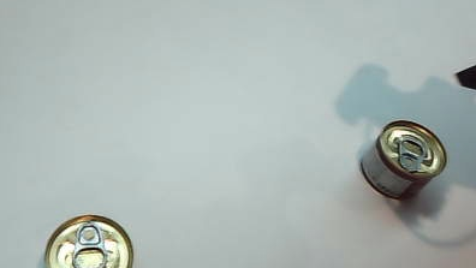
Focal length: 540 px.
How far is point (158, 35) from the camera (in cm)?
52.7
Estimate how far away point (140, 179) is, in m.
0.43
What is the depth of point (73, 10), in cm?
52.7
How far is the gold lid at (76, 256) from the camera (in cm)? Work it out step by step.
Real size ≈ 5.1 cm
Opposite edges: (46, 256), (131, 256)
Size in pixels = 131 − 46 = 85 px
Distance = focal length × real size / size in pixels = 540 × 5.1 / 85 = 32.4 cm
